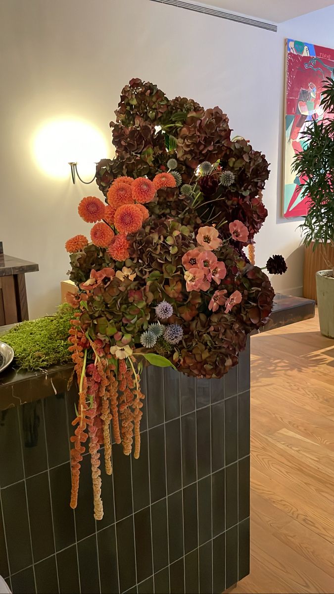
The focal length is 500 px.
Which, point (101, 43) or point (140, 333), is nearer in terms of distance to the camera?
point (140, 333)

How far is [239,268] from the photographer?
101cm

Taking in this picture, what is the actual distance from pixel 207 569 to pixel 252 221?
1.18 m

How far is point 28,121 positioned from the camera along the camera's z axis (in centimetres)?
368

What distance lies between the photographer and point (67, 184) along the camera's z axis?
397 cm

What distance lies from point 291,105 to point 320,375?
10.5ft

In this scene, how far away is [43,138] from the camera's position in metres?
3.78

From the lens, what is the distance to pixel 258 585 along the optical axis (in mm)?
1721

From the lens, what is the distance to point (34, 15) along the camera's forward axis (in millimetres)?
3555

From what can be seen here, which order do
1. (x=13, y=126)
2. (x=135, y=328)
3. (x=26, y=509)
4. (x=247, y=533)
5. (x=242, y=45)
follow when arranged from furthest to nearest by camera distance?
(x=242, y=45)
(x=13, y=126)
(x=247, y=533)
(x=26, y=509)
(x=135, y=328)

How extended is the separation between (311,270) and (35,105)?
3483mm

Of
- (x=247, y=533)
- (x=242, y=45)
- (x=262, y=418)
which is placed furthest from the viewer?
(x=242, y=45)

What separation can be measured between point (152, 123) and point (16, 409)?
716 millimetres

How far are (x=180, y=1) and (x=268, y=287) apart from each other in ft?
13.7

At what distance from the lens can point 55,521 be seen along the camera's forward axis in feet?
4.08

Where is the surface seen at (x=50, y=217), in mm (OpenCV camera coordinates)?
(-923, -630, 3930)

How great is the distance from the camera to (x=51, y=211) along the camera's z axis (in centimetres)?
393

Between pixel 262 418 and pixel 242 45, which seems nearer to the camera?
pixel 262 418

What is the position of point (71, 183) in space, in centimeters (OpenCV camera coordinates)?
(-77, -91, 399)

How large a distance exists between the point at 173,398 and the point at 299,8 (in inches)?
175

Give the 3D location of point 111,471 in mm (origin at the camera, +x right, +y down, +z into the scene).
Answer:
(-125, 390, 1108)

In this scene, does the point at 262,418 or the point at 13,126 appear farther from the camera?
the point at 13,126

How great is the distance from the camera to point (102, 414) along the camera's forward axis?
1066mm
